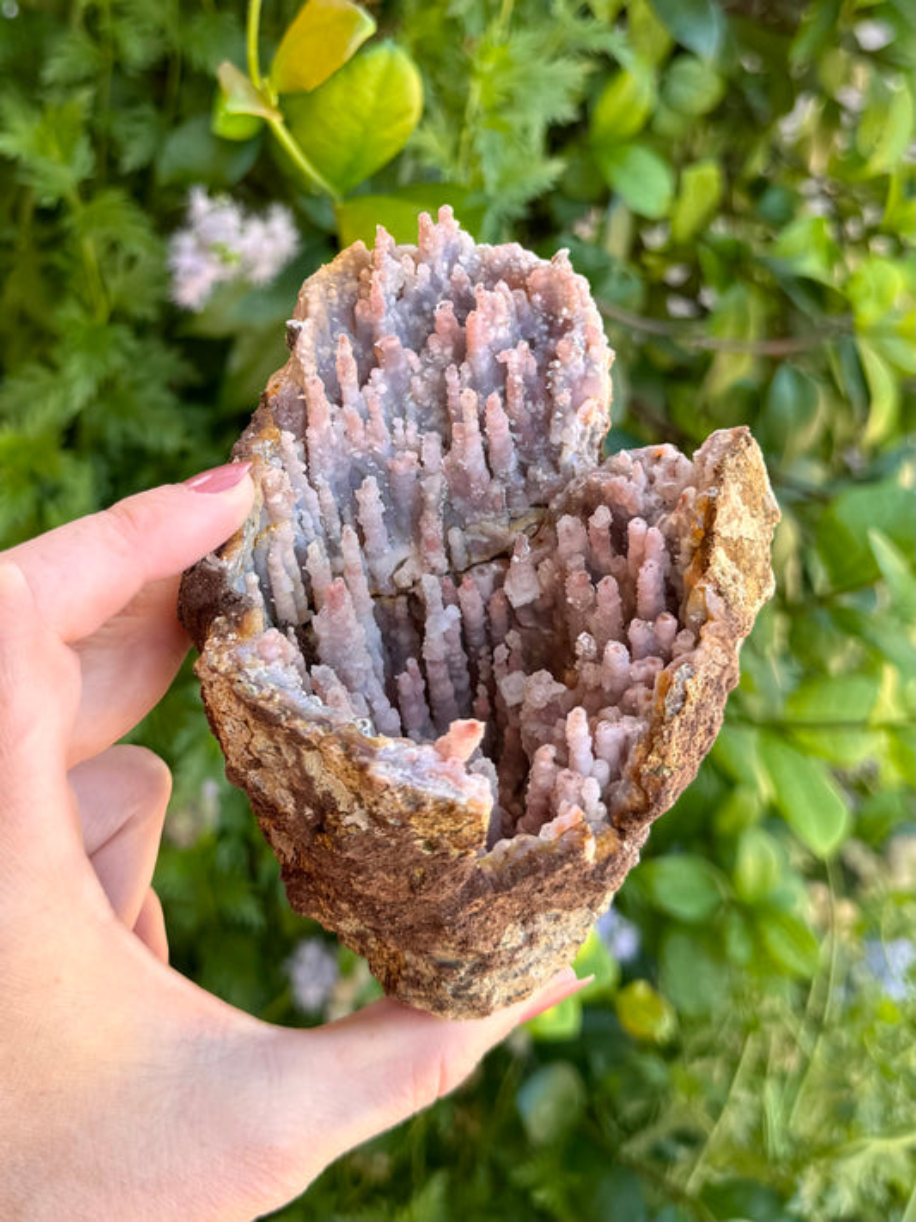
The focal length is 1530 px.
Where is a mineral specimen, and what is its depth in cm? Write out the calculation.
Pixel: (470, 614)
Endpoints: (449, 215), (470, 1013)
Size in the image = √((470 - 449)² + (1013 - 215)²) = 798 px
Physical size ≈ 12.5 cm
Depth = focal length · physical size / size in the image = 1530 · 12.5 / 798 = 24.0 cm
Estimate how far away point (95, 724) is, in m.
0.286
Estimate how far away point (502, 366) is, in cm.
25.0
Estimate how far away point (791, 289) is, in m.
0.365
